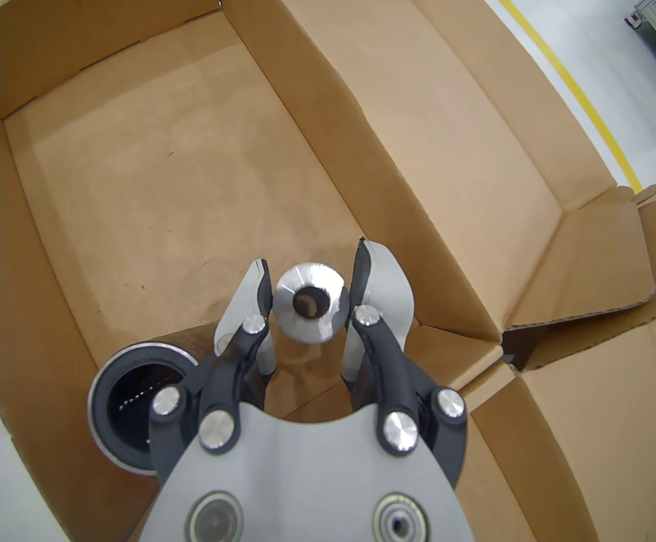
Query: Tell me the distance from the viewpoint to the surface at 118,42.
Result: 17.5 cm
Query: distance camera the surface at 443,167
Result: 13.1 cm
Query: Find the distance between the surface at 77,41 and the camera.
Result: 15.8 cm
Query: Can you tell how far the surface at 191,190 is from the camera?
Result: 17.3 cm
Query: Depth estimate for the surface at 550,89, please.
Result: 20.9 cm
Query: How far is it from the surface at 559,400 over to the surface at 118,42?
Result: 37.4 cm
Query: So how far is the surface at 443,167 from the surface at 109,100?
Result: 24.5 cm
